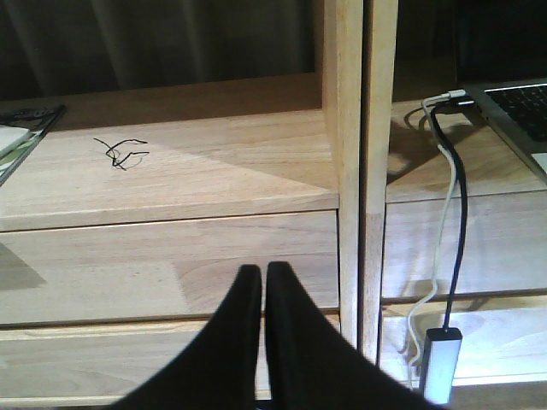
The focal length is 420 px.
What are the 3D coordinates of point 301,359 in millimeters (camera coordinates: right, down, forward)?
(6, 29, 72)

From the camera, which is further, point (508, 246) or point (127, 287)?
point (127, 287)

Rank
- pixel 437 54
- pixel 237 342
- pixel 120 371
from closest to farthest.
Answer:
pixel 237 342 < pixel 120 371 < pixel 437 54

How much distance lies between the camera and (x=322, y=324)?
84mm

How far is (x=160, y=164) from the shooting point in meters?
0.448

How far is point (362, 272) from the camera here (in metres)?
0.443

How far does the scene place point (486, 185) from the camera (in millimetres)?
375

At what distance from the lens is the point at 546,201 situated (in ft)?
1.250

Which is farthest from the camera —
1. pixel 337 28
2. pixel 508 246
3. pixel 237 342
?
pixel 508 246

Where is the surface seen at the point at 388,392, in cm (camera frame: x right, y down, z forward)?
(1.8, 2.9, 6.1)

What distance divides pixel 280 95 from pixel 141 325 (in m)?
0.339

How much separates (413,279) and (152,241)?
10.60 inches

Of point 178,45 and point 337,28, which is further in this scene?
point 178,45

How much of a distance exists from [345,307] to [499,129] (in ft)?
0.782

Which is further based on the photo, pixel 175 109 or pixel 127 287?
pixel 175 109

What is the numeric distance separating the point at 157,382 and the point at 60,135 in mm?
541

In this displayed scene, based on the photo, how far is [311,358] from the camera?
72mm

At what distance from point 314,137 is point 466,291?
0.231 meters

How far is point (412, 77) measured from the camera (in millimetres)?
577

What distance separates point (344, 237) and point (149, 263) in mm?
196

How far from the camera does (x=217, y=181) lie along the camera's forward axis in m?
0.410

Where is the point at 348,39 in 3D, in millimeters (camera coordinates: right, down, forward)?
(59, -104, 296)

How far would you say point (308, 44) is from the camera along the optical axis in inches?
26.59
